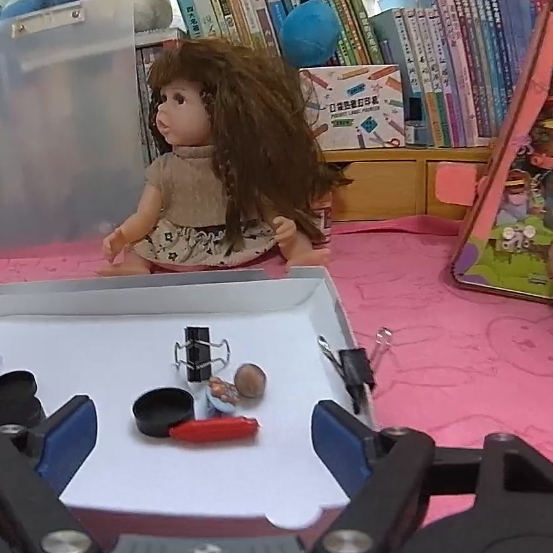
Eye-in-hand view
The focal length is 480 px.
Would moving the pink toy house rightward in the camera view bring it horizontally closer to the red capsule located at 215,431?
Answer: no
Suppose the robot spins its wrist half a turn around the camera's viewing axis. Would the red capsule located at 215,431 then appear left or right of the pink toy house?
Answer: right
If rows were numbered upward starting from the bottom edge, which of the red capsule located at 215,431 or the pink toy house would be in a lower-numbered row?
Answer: the red capsule
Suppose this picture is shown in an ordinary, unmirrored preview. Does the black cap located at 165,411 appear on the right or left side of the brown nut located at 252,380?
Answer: left
